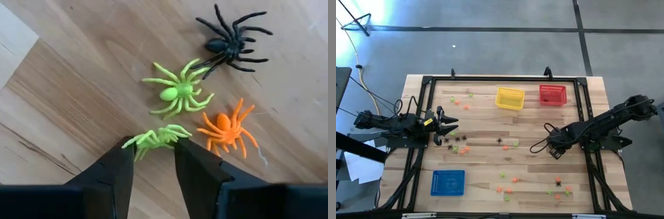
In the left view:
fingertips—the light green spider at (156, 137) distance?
1.2 centimetres
